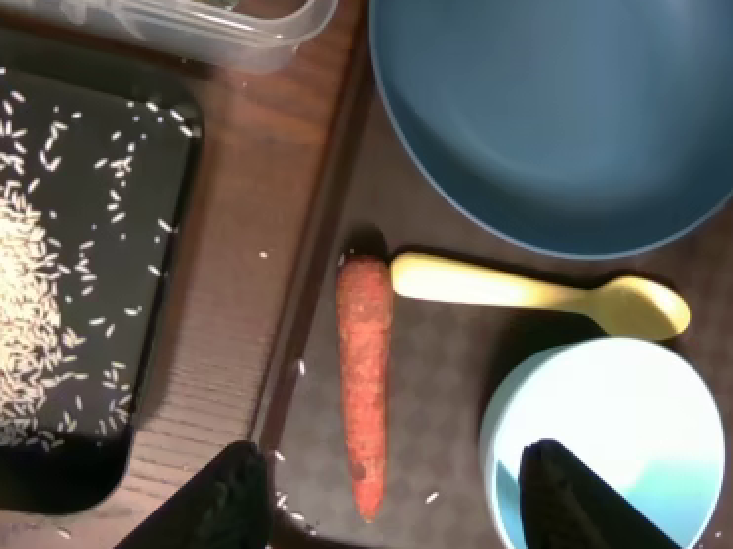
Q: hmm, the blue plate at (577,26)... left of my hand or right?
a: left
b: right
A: b
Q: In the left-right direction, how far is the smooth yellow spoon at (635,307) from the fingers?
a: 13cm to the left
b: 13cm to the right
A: b
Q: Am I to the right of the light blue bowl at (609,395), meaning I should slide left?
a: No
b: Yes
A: a
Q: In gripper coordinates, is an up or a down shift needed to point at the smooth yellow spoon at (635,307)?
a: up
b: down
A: b
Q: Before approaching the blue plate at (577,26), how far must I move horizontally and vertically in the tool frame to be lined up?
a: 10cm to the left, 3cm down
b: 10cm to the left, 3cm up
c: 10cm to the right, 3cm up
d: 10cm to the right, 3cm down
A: c
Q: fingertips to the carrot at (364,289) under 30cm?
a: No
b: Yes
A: b
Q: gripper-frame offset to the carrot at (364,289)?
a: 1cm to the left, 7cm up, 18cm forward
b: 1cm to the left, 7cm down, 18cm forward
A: b
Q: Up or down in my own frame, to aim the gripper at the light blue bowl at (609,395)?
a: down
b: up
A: a
